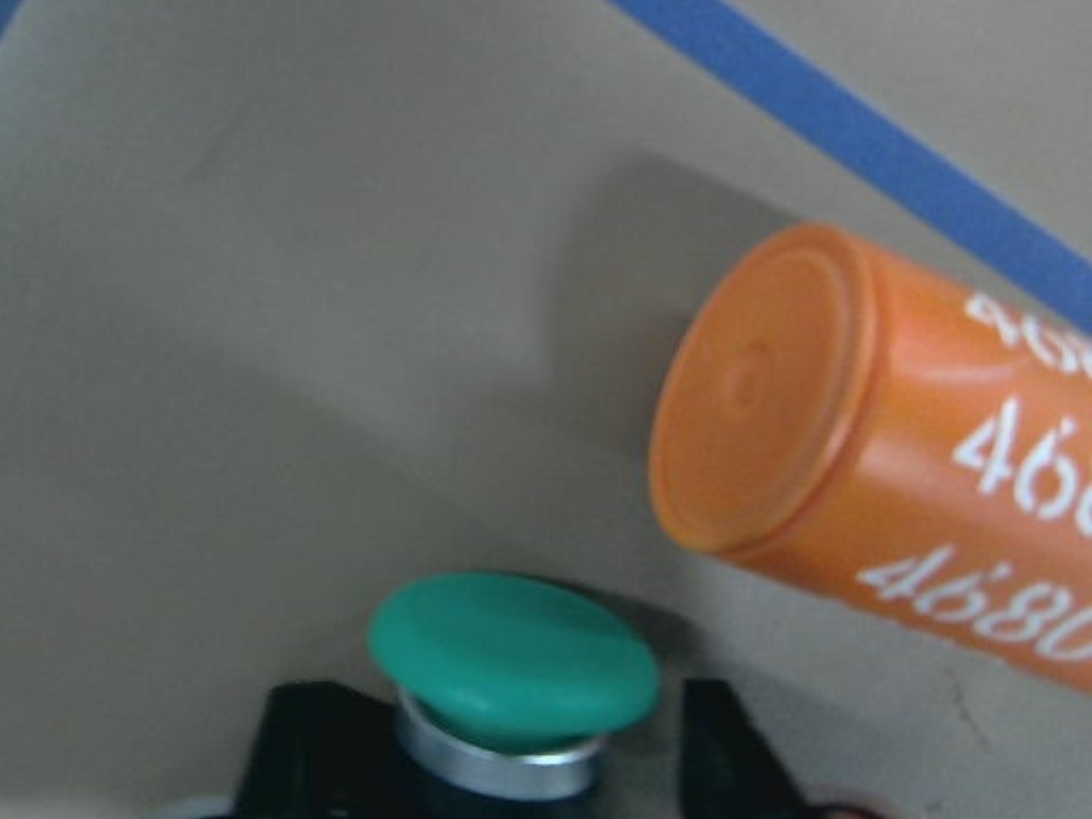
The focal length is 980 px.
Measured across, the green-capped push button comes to 1.4 in.
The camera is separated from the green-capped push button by 4.8 in.
